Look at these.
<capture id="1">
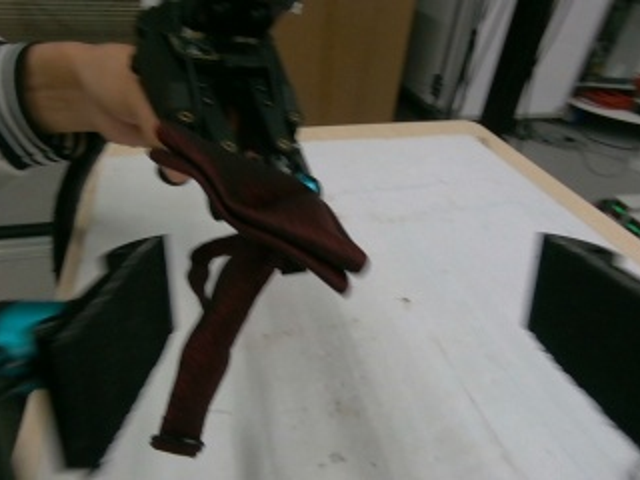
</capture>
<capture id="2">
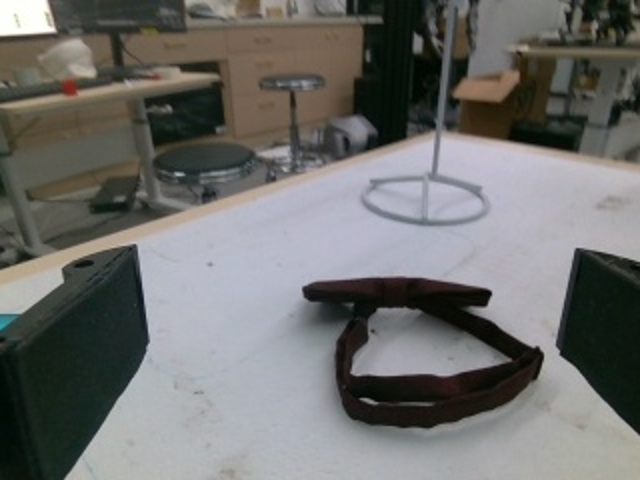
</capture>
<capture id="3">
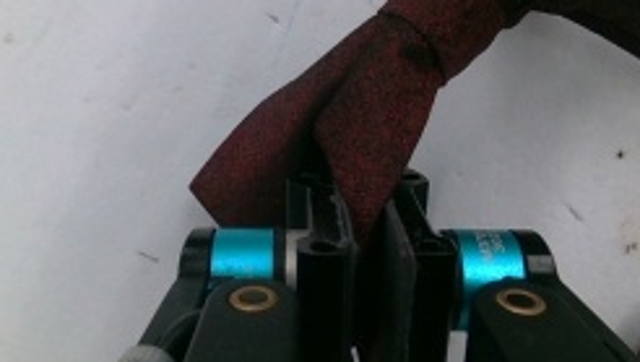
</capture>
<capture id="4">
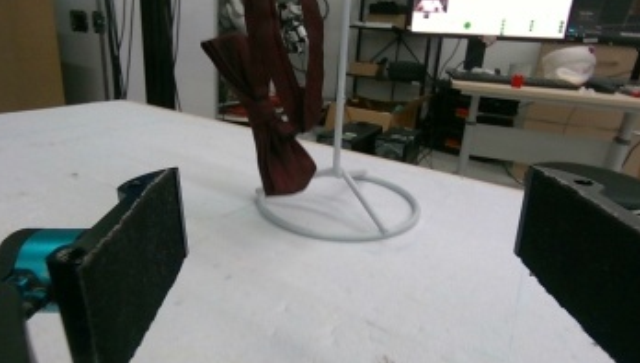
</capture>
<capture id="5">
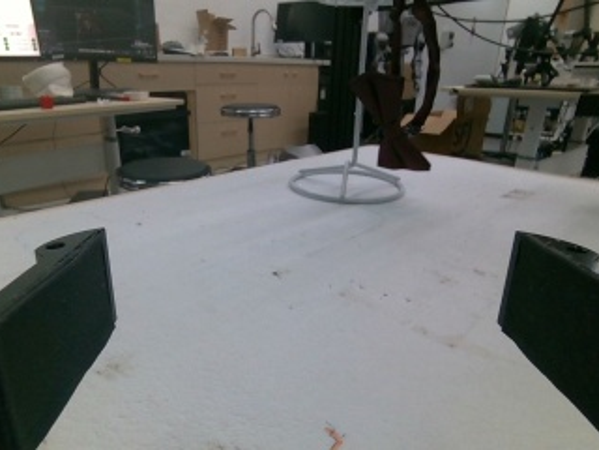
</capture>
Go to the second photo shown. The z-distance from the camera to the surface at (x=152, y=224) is 48 cm.
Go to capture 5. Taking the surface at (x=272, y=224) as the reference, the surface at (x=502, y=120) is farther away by 325 cm.
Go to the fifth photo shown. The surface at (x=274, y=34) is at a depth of 359 cm.
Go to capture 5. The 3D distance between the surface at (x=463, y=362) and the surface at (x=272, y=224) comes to 21 cm.
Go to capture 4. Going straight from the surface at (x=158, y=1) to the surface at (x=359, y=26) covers 212 cm.
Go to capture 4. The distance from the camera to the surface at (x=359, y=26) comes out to 319 cm.
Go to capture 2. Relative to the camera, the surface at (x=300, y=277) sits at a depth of 34 cm.
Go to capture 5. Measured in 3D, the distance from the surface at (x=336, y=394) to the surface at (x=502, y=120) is 397 cm.
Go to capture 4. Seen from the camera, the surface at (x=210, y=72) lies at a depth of 278 cm.
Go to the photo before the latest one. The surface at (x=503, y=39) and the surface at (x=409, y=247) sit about 159 cm from each other.
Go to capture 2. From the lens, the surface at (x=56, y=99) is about 122 cm away.
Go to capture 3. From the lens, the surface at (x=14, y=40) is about 14 cm away.
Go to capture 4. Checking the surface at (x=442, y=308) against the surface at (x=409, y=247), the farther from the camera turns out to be the surface at (x=409, y=247).
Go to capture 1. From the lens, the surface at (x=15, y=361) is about 6 cm away.
